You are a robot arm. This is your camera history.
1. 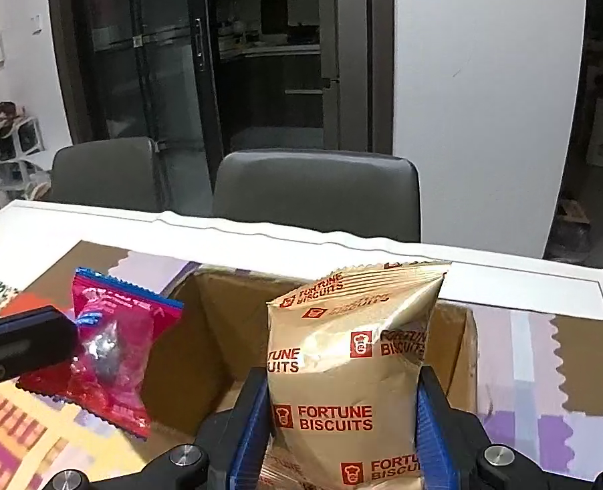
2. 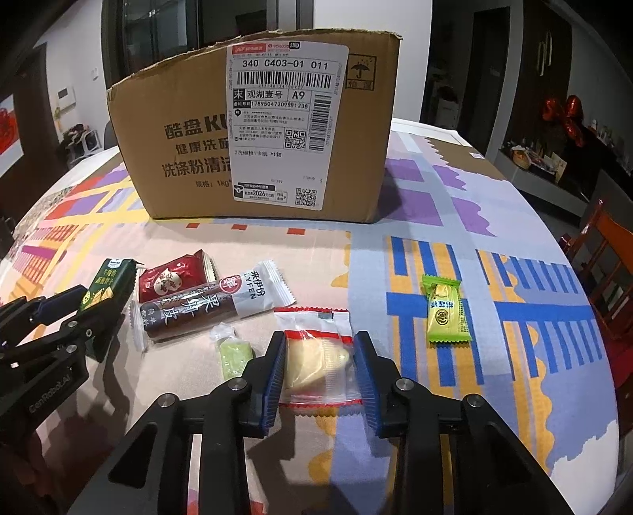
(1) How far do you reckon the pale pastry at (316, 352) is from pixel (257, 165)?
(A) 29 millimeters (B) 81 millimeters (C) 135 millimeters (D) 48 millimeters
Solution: C
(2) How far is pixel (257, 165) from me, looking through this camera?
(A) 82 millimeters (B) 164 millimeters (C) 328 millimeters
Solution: B
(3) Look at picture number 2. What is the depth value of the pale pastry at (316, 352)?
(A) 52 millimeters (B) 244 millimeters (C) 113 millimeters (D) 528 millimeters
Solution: C
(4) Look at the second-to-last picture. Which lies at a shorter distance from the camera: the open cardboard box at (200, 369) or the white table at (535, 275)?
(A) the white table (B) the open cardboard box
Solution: B
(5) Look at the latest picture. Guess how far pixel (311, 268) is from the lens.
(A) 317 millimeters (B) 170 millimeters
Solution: B
